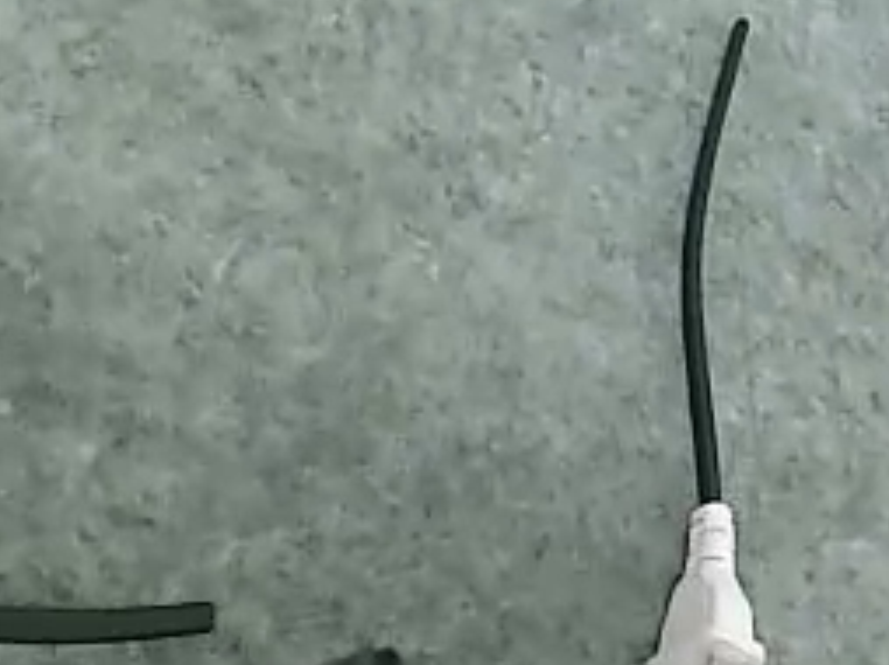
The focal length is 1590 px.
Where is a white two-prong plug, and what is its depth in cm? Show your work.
Location: (708, 652)
Opposite edges: (667, 620), (760, 648)
Size in pixels = √((760 - 667)² + (648 - 620)²) = 97 px
Real size ≈ 1.9 cm
Depth = focal length · real size / size in pixels = 1590 · 1.9 / 97 = 31.1 cm
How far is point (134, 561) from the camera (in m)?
0.27
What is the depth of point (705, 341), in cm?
34.9
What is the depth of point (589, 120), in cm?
34.7
